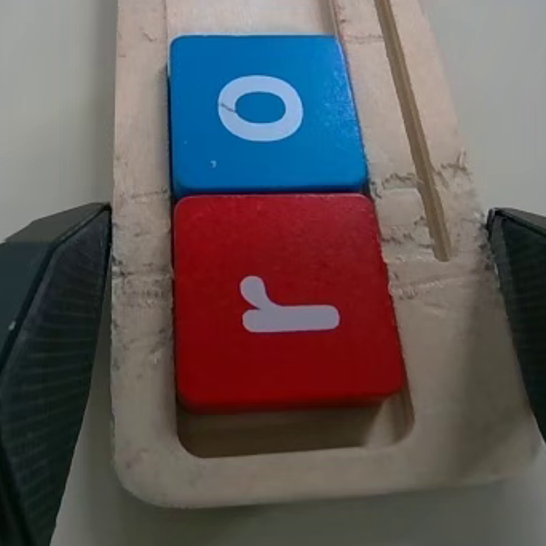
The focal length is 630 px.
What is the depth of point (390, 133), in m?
0.11
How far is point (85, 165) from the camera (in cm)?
11.6
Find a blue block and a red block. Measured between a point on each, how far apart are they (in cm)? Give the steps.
Blue block: pixel (262, 104), depth ≈ 10.1 cm
Red block: pixel (283, 300), depth ≈ 8.7 cm
Difference across the image ≈ 2.9 cm
Depth difference = 10.1 − 8.7 = 1.4 cm
Distance = √(difference across the image² + depth difference²) = √(2.9² + 1.4²) = 3.2 cm
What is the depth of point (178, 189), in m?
0.09
